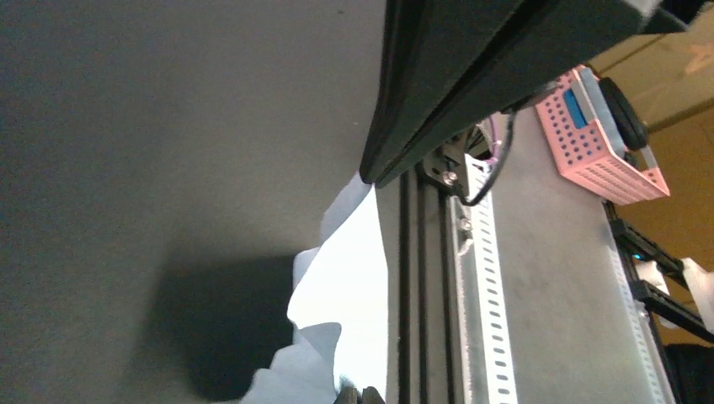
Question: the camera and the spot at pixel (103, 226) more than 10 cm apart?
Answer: yes

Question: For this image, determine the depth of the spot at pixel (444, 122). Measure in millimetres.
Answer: 105 mm

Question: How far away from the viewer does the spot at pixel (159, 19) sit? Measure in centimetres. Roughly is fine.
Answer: 25 cm

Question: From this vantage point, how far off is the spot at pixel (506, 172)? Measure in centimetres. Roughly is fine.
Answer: 48 cm

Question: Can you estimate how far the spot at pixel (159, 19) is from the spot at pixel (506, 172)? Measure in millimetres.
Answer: 411 mm

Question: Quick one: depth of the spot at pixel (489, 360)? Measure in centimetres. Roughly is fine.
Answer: 32 cm

